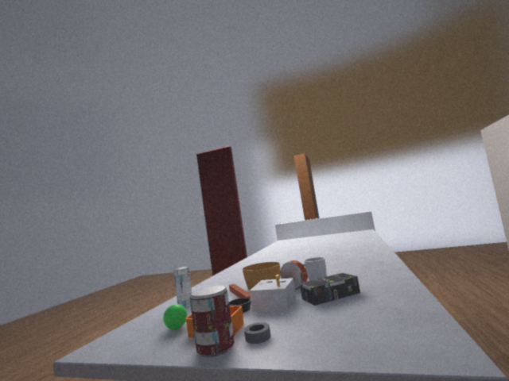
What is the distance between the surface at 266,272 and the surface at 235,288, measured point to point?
around 11 cm
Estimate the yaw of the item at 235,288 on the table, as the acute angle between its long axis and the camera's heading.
around 21 degrees
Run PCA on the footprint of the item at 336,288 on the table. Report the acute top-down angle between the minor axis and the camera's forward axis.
around 18 degrees
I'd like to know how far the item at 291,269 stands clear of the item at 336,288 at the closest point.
around 6 cm
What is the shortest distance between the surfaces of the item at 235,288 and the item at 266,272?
around 3 cm
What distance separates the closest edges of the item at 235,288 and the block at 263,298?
around 2 cm
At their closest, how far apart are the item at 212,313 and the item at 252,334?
around 2 cm
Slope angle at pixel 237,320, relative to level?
around 90 degrees
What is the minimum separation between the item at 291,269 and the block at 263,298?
around 5 cm
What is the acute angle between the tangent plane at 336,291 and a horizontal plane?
around 90 degrees
